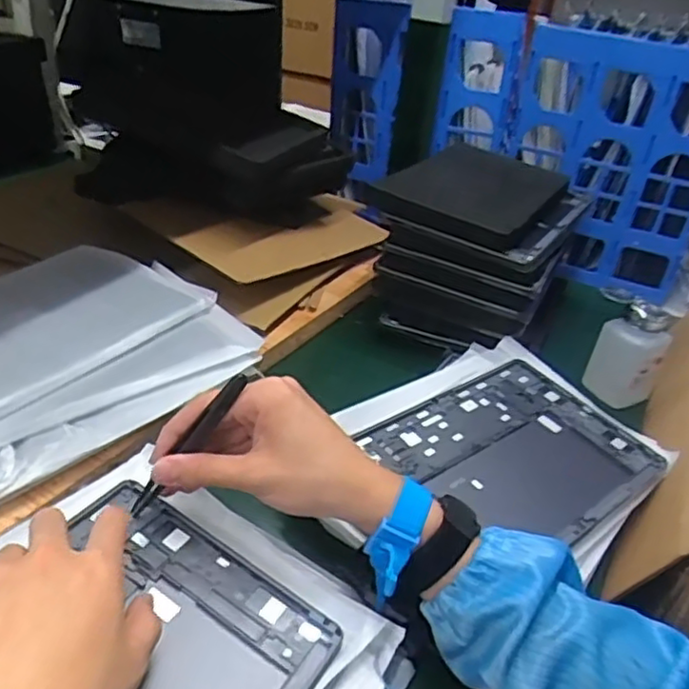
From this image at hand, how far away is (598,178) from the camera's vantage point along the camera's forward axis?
0.847 metres

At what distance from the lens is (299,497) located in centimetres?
37.0

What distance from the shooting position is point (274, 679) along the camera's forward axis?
34.1 centimetres

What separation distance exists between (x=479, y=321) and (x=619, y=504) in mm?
233

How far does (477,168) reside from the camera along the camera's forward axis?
2.520ft

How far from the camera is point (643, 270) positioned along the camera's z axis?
0.888 m

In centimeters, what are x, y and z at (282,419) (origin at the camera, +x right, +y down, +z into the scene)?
(-3.5, 4.2, 37.7)

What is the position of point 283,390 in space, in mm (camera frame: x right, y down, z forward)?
(-36, 27, 386)

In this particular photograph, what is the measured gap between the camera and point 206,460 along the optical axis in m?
0.381

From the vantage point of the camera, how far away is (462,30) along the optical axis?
0.823 m

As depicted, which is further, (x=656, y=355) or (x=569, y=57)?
(x=569, y=57)

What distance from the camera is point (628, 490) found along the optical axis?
1.766 feet

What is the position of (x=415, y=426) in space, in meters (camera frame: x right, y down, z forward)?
(0.060, 0.070, 0.561)

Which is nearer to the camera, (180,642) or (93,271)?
(180,642)

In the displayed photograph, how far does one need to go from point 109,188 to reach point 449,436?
19.71 inches

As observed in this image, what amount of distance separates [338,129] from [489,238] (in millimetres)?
420

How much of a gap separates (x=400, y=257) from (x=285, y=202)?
0.564ft

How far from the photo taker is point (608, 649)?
366 millimetres

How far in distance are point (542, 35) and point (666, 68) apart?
0.481 feet

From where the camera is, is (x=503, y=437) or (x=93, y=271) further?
(x=93, y=271)

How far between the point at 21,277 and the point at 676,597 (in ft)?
2.015

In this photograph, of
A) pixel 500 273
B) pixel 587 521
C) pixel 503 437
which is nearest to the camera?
pixel 587 521

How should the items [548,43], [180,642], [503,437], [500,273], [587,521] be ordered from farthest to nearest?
[548,43] > [500,273] > [503,437] > [587,521] > [180,642]
